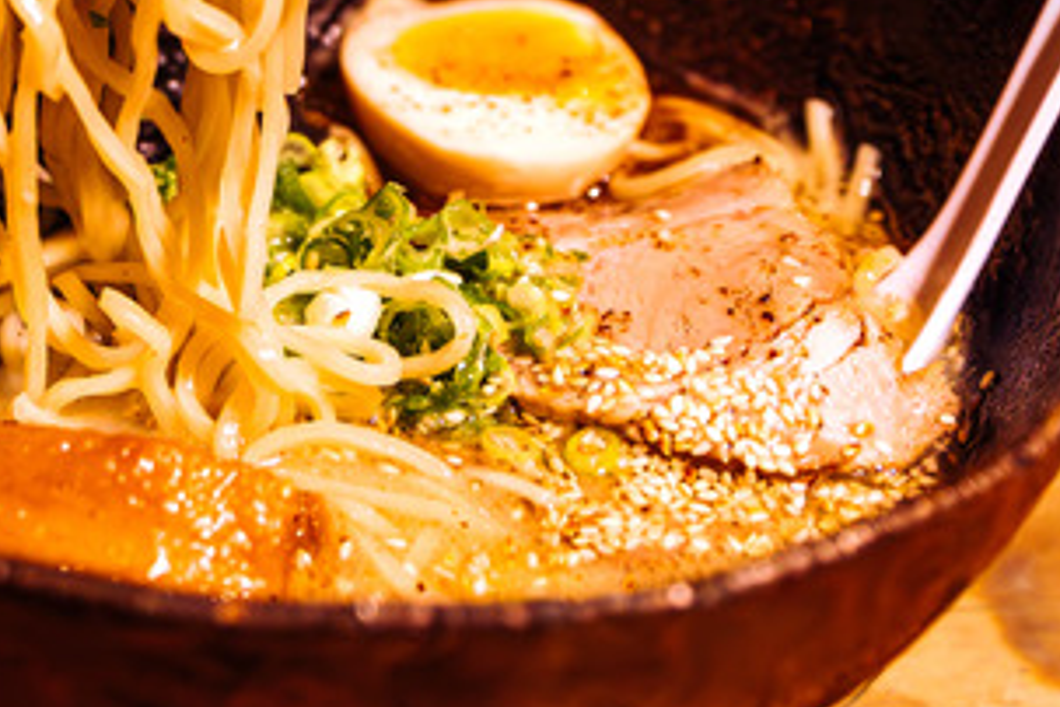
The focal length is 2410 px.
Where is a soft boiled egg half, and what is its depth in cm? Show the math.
Location: (491, 92)
Opposite edges: (341, 64), (641, 117)
Size in pixels = sqrt((641 - 341)^2 + (117 - 64)^2) = 305 px
Physical size ≈ 4.8 cm
Distance = focal length * physical size / size in pixels = 2410 * 4.8 / 305 = 37.9 cm
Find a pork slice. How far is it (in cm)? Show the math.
Location: (736, 337)
Opposite edges: (536, 225), (953, 428)
Size in pixels = sqrt((953 - 536)^2 + (428 - 225)^2) = 464 px
Physical size ≈ 6.6 cm
Distance = focal length * physical size / size in pixels = 2410 * 6.6 / 464 = 34.3 cm
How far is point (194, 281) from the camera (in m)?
0.33
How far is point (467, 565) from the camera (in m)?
0.31
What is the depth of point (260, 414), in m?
0.33
